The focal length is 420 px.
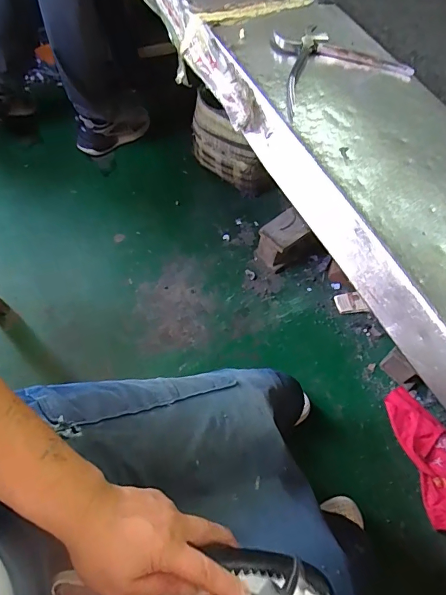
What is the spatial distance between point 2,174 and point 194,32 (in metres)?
1.007

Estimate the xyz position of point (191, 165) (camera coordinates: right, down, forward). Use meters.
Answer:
(-0.107, -0.455, 1.431)

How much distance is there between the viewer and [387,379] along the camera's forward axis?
1.095m

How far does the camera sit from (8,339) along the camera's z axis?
1068 millimetres

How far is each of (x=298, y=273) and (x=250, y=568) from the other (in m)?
0.959

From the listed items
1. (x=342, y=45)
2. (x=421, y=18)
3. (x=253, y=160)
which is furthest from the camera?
(x=253, y=160)

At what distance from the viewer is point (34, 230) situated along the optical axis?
1.283 metres

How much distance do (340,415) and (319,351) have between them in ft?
0.561

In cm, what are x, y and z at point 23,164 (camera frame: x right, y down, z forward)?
(-65.5, -43.7, 136.3)

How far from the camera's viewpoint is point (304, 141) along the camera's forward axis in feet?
1.605

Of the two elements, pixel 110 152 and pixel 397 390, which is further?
pixel 110 152

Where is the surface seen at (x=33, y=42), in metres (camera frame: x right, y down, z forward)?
(-0.693, -0.935, 1.521)

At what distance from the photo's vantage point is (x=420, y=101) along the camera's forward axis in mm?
545

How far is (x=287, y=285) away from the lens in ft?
3.999

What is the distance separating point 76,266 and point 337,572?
1.033 meters

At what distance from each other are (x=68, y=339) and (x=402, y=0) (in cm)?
103.0

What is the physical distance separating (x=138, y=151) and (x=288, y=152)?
1073mm

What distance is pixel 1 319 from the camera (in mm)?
1059

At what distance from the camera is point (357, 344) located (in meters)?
1.136

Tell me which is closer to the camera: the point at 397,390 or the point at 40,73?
the point at 397,390

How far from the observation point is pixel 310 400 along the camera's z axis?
1017 millimetres

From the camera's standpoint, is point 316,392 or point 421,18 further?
point 316,392

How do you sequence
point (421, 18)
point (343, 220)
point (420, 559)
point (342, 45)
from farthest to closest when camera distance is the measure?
point (420, 559) → point (421, 18) → point (342, 45) → point (343, 220)
